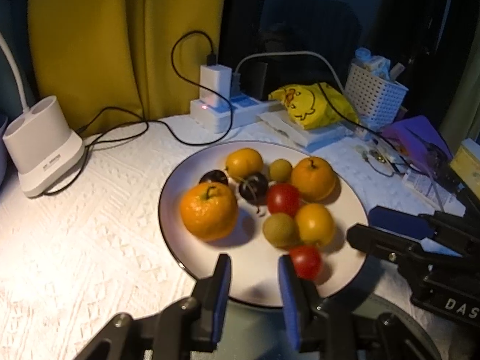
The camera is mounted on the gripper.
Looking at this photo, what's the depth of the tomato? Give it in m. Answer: 0.145
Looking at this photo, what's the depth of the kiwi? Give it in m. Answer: 0.159
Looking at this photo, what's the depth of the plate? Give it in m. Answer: 0.196
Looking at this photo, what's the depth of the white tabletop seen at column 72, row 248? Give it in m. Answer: 0.144
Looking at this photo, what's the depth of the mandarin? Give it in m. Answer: 0.150
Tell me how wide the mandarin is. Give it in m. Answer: 0.041
